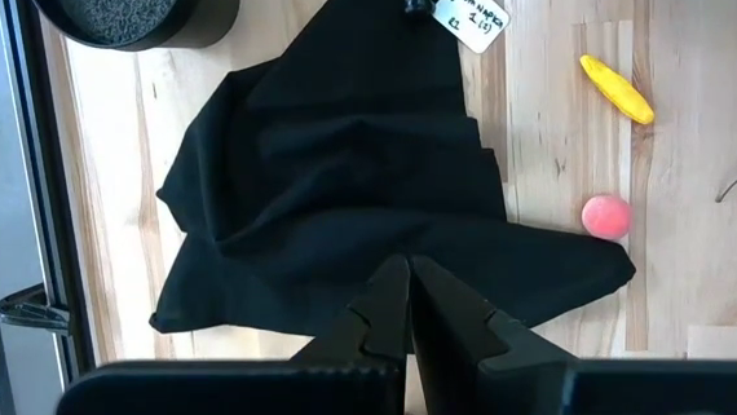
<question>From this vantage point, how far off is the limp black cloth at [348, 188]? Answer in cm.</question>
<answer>32.8 cm</answer>
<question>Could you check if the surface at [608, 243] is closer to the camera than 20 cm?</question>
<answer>no</answer>
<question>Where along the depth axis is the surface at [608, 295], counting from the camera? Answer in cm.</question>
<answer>32.4 cm</answer>
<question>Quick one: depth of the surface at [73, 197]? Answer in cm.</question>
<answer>40.5 cm</answer>
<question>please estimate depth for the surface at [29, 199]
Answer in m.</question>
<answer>0.403 m</answer>
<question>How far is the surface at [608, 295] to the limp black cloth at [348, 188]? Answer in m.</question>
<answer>0.221 m</answer>
